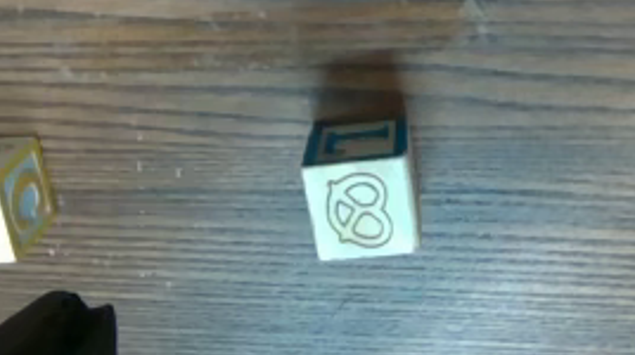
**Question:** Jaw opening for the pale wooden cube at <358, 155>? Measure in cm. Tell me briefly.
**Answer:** Somewhere near 2.9 centimeters.

